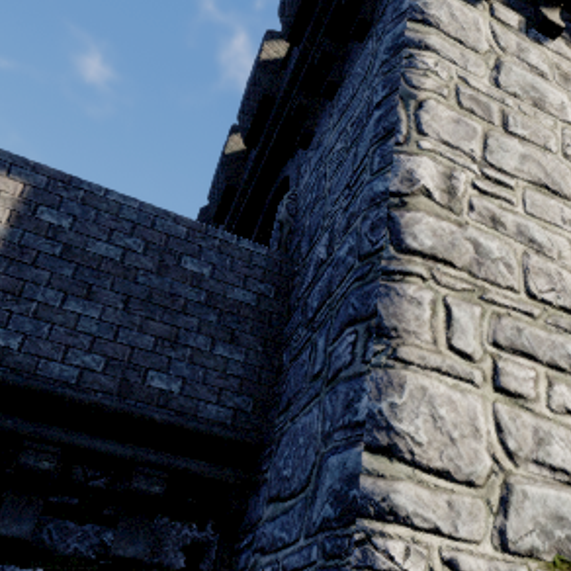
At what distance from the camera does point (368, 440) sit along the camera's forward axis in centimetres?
420

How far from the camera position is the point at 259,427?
21.6 ft

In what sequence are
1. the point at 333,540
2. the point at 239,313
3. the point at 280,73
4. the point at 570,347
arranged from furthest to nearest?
the point at 280,73 > the point at 239,313 > the point at 570,347 > the point at 333,540

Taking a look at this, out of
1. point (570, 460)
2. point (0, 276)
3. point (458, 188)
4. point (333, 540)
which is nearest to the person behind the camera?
point (333, 540)

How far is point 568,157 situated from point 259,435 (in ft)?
14.7

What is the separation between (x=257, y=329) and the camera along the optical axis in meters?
7.20

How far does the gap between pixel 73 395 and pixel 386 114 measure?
4039mm

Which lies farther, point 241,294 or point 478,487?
point 241,294

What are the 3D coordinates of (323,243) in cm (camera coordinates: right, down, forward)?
(45, -42, 683)

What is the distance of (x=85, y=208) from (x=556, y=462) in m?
5.51

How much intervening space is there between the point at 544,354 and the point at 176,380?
365 cm

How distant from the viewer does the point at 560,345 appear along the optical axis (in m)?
5.18

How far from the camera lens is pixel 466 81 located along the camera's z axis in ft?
21.9

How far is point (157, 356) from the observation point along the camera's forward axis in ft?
21.8

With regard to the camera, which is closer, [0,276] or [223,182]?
[0,276]

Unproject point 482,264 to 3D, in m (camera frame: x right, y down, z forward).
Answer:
(1.73, -0.17, 5.34)

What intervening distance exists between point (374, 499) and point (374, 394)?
780mm

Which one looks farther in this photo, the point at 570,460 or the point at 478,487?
the point at 570,460

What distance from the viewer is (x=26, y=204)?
23.3 feet

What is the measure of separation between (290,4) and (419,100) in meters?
5.49

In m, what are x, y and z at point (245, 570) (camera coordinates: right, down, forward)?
(-0.36, 2.62, 5.54)

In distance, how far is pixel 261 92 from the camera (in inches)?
477

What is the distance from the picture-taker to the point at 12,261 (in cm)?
670
